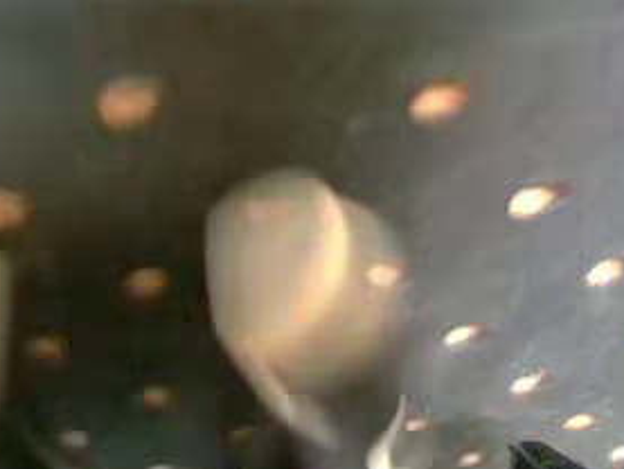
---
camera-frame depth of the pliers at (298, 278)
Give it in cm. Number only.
7.0
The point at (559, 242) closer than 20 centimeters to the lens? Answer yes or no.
Yes
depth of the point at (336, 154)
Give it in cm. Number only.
7.2
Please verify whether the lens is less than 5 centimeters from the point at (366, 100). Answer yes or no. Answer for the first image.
No
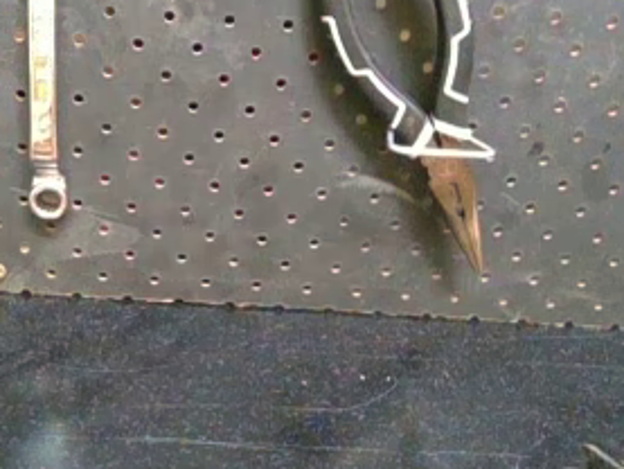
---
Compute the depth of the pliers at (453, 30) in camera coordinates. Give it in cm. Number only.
32.4
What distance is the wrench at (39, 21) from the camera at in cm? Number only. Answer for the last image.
30.1
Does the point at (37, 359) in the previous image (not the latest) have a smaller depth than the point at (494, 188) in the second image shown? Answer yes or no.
Yes
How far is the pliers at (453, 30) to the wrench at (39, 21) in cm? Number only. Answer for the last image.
17.9
